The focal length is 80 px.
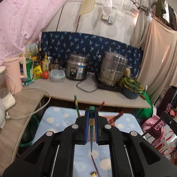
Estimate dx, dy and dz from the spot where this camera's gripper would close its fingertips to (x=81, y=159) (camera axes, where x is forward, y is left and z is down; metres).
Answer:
(0.150, 0.042, 0.289)

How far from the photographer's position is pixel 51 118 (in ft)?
1.50

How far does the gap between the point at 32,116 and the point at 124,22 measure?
1.61 m

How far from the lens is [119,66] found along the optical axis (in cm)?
71.6

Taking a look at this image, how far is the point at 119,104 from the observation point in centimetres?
66.9

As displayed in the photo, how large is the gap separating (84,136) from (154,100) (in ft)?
5.06

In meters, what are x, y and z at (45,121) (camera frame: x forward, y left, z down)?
(0.424, 0.257, 0.197)

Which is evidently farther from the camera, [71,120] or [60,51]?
[60,51]

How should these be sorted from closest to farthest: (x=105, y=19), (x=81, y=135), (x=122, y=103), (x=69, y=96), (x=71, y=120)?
(x=81, y=135)
(x=71, y=120)
(x=69, y=96)
(x=122, y=103)
(x=105, y=19)

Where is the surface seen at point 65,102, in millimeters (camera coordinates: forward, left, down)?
(710, 203, 125)

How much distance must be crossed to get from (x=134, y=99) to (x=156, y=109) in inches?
31.15

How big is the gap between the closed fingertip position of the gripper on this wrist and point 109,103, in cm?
56.1

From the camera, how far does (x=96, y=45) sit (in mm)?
953

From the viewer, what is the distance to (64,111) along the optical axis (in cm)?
53.6

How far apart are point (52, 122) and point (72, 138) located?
450mm

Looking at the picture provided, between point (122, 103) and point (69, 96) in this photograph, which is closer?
point (69, 96)

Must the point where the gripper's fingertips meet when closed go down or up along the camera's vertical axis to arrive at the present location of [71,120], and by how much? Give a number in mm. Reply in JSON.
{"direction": "down", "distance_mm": 163}

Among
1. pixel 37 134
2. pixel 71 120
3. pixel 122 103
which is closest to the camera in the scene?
pixel 37 134

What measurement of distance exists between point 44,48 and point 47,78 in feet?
1.63

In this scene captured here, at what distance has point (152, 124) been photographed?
2.645 feet

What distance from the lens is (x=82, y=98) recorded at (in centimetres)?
64.2

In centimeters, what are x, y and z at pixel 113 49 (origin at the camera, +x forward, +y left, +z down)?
(98.5, -32.4, -51.1)

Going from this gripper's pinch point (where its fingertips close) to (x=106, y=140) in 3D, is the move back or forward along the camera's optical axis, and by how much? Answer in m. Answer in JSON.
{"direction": "back", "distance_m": 0.068}

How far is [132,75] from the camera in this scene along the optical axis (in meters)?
1.05

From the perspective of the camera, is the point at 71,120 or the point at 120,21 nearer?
the point at 71,120

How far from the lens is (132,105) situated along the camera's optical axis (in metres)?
0.69

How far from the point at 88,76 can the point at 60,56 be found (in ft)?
1.58
